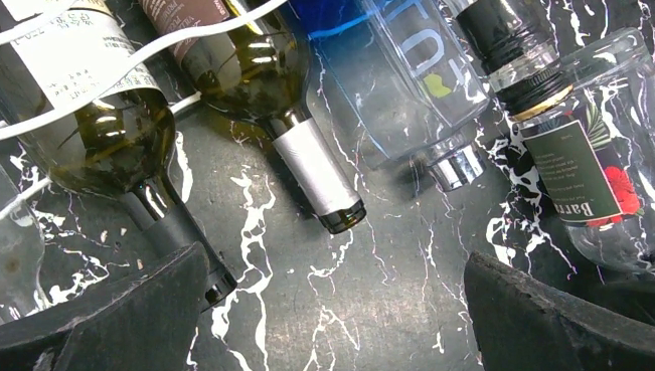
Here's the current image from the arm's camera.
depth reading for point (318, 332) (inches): 12
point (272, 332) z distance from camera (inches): 12
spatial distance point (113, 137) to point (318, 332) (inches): 7
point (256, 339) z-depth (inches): 11
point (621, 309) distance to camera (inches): 12
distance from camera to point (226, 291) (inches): 9
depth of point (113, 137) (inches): 9
